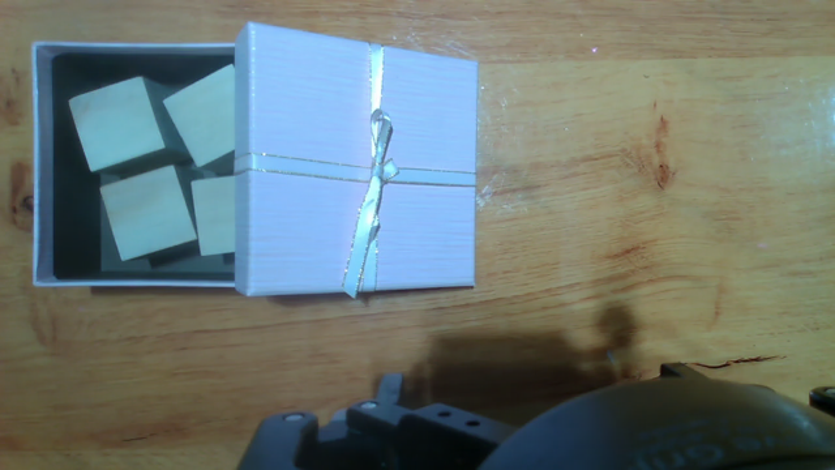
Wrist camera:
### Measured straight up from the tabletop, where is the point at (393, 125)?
2.4 inches

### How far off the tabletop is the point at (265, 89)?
3.8 inches

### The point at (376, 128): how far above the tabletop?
2.7 inches

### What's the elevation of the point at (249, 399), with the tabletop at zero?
0.0 inches

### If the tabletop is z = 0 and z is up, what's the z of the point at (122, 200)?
1.9 inches

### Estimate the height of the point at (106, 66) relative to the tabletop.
1.8 inches

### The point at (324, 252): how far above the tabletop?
3.2 inches

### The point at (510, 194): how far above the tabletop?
0.0 inches

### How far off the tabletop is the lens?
16.8 inches

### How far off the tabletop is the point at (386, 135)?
2.8 inches

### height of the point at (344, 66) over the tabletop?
3.0 inches

